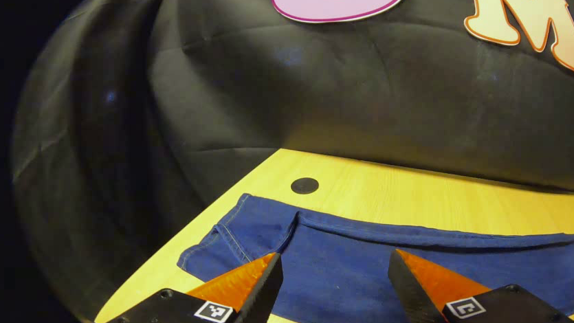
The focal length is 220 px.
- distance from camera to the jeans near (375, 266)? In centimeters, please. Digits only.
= 22
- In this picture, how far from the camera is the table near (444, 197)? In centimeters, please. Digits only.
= 32
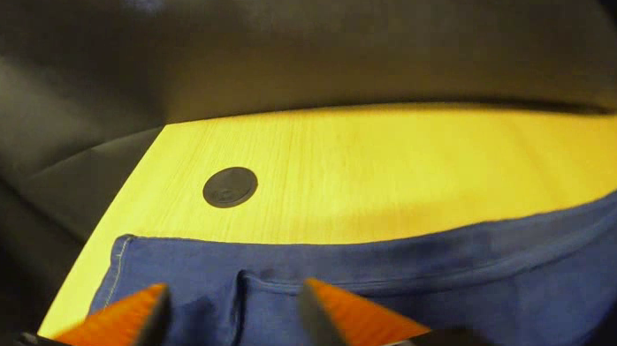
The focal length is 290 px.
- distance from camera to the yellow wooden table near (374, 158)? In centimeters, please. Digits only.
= 28
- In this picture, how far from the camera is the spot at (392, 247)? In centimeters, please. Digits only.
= 18
